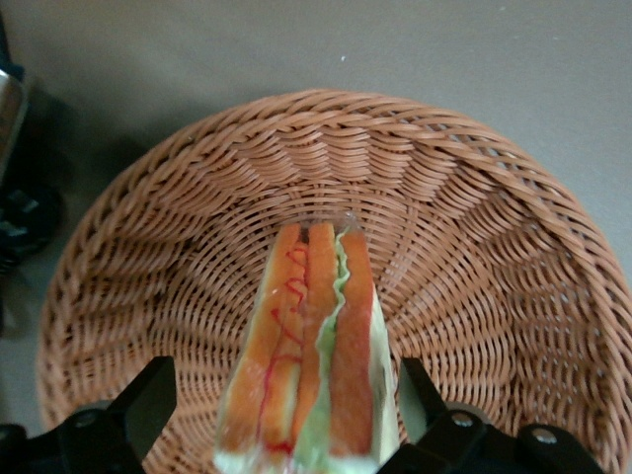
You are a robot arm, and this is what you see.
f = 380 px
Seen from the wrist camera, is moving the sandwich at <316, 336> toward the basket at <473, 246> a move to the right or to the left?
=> Right
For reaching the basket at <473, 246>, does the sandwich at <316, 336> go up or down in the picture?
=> Up
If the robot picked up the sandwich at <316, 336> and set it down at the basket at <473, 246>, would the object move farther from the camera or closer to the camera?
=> Farther
